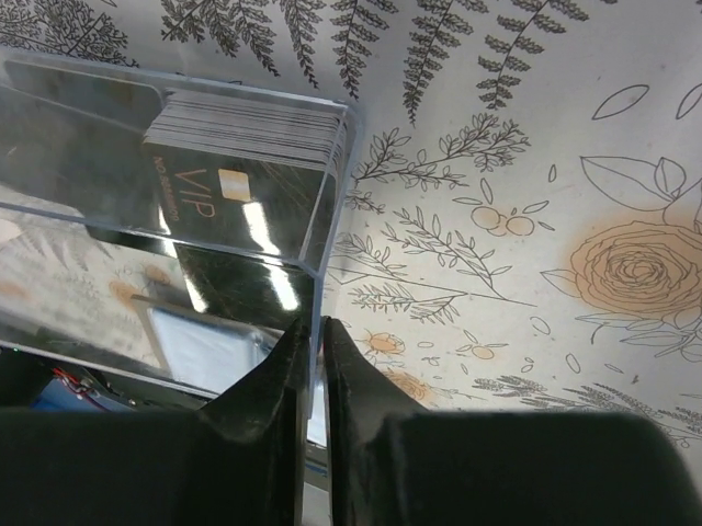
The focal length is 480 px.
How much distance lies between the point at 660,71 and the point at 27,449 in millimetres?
129

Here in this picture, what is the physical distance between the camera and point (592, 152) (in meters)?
0.13

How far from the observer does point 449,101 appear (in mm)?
129

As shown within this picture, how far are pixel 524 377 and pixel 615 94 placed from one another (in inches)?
5.19

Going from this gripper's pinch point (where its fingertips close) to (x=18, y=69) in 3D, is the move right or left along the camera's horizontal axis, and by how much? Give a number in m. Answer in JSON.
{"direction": "left", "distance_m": 0.123}

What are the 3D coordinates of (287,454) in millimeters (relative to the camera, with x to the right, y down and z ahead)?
(-10, 31, 77)

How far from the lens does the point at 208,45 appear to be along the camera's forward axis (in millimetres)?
143

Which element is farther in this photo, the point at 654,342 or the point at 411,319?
the point at 411,319

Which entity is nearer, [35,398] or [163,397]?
[163,397]

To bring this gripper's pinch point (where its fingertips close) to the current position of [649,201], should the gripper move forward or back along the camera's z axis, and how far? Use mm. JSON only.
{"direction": "back", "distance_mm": 19}

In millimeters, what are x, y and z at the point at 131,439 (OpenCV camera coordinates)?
(-15, 12, 32)

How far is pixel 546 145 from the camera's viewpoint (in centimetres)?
12.8

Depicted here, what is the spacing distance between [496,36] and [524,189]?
1.77 inches

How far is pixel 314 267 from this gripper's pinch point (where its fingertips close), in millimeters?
20

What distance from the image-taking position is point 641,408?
0.20 meters

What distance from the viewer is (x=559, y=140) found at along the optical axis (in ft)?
0.41

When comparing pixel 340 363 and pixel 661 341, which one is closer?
pixel 340 363

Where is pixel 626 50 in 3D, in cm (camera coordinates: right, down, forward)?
(5.9, -4.6, 10.6)

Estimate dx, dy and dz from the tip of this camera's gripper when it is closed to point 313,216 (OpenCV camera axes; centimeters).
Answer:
(-0.1, -3.4, -0.3)

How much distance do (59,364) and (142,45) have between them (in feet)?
1.60

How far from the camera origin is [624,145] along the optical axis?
12.1cm

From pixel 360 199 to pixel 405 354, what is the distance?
9.6cm

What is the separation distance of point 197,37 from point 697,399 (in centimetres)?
21.3

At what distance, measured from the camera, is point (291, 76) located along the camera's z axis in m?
0.14

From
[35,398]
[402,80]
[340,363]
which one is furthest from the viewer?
[35,398]

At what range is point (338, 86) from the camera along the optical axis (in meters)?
0.14

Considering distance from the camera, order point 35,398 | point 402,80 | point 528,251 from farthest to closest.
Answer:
point 35,398 → point 528,251 → point 402,80
